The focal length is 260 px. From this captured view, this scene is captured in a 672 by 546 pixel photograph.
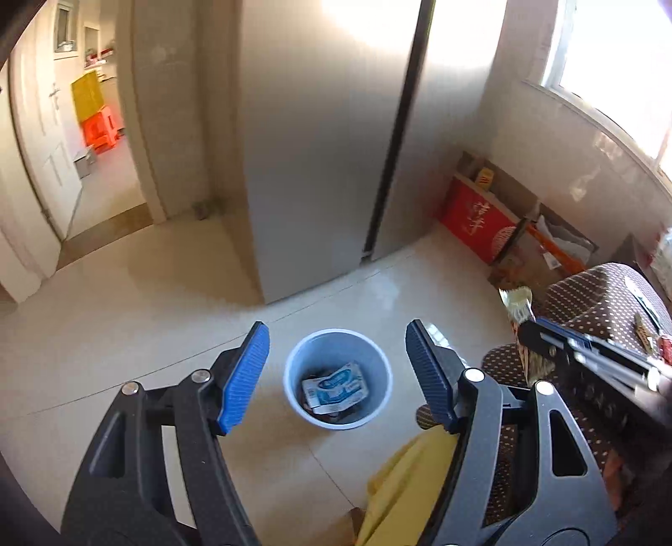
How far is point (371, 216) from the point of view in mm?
891

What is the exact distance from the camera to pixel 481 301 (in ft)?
3.532

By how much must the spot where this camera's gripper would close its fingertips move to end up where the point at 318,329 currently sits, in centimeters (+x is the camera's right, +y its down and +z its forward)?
(-7.0, 21.2, 76.7)

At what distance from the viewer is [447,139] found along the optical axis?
83.1 cm

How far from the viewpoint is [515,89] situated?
867 mm

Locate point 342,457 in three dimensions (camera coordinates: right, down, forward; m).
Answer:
(0.015, 0.582, 0.601)

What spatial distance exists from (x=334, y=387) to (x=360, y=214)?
1.790 ft

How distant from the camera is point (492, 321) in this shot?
1.006m

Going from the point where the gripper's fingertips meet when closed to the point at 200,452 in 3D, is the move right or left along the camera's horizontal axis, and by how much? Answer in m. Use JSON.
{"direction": "left", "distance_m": 0.032}

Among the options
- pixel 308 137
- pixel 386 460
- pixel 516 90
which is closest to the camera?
pixel 308 137

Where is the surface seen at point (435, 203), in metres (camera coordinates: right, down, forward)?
(0.454, -0.261, 1.131)

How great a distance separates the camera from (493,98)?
1.002 metres

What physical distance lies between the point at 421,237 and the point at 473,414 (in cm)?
130.0

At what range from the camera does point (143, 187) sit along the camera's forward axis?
38.32 inches

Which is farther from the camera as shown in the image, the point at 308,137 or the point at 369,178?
the point at 369,178

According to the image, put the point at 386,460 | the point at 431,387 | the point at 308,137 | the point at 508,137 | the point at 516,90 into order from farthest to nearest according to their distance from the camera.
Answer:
1. the point at 508,137
2. the point at 516,90
3. the point at 386,460
4. the point at 308,137
5. the point at 431,387

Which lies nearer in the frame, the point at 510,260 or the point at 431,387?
the point at 431,387

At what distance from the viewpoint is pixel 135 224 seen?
112.5 centimetres

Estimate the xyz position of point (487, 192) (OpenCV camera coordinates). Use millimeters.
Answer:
(742, -331, 1105)

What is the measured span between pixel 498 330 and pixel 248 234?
1088 millimetres

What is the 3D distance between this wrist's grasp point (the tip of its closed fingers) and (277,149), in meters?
0.488

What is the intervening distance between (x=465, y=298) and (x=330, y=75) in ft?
3.388

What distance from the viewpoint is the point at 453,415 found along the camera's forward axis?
0.198 feet

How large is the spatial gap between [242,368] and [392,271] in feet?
3.524

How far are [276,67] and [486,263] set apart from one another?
52.04 inches

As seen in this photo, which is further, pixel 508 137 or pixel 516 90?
pixel 508 137

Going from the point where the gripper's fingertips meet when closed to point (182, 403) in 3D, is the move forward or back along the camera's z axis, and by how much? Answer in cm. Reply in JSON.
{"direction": "back", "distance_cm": 7.4}
